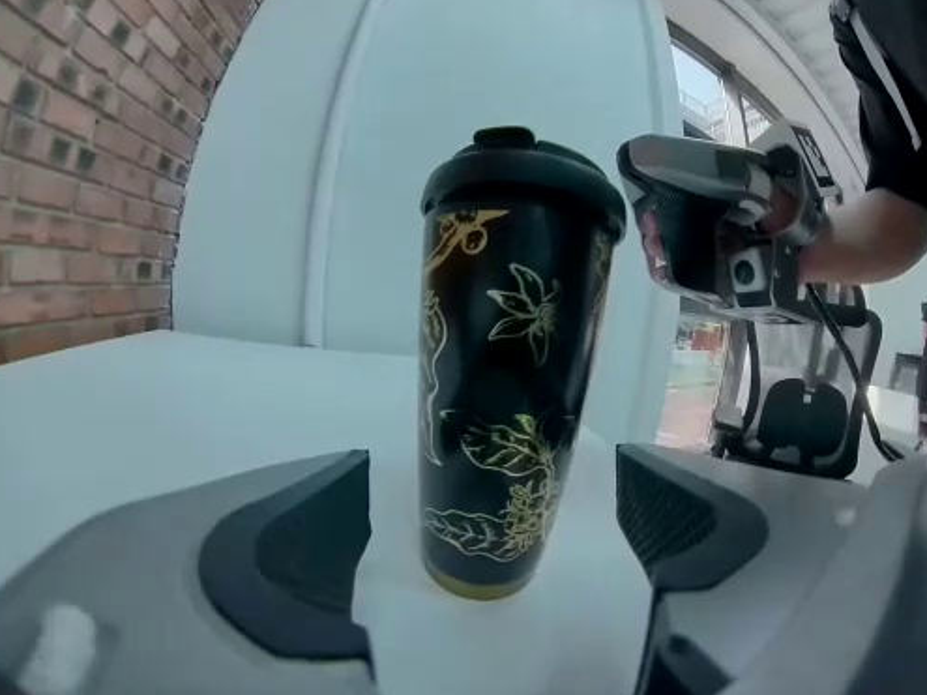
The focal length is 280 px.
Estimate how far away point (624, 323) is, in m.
0.727
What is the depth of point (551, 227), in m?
0.090
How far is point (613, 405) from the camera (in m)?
0.739
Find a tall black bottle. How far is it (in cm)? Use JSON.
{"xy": [514, 386], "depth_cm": 9.6}
